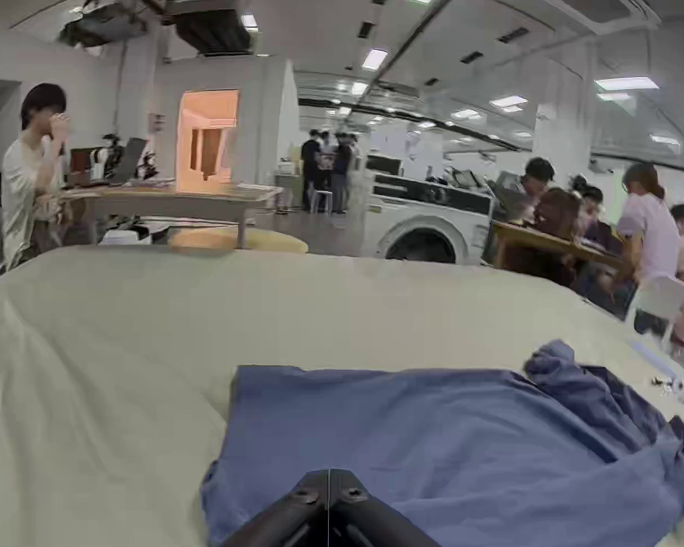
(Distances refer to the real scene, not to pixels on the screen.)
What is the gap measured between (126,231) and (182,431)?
2.745 meters

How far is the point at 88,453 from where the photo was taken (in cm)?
19.6

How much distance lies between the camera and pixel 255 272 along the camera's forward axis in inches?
29.61

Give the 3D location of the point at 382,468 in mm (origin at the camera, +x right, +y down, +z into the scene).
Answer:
(39, 173, 246)

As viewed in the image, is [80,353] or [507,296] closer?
[80,353]

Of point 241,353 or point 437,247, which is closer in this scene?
point 241,353

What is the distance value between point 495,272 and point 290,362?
0.990 meters

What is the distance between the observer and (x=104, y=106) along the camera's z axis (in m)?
4.036

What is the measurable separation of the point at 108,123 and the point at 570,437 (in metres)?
6.516

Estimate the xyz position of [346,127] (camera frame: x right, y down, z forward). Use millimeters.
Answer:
(146, -3568, 7341)

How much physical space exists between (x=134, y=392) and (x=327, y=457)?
0.748ft

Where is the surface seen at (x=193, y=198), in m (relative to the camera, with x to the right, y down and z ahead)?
(-0.479, -0.262, 0.967)

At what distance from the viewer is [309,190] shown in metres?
6.018

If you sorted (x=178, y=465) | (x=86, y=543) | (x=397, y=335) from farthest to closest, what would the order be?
1. (x=397, y=335)
2. (x=178, y=465)
3. (x=86, y=543)

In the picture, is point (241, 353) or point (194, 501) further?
point (241, 353)

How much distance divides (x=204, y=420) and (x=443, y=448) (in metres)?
0.245

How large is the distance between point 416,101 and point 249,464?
29.229 feet

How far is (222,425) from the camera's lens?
271mm

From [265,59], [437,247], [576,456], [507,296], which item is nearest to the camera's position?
[576,456]

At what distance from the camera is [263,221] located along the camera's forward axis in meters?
4.893

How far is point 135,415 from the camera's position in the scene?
25.6 cm

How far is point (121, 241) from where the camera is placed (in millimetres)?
2221

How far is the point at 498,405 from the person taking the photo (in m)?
0.345
